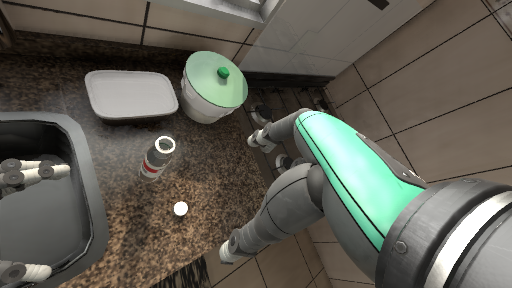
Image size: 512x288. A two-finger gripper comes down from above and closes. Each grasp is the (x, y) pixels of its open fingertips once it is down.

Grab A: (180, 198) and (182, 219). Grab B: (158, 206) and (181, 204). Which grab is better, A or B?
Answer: A

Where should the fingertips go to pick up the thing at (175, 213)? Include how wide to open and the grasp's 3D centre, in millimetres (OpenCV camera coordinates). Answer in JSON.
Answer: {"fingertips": [[174, 198], [183, 219]], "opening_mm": 54, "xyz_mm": [-185, 156, 481]}

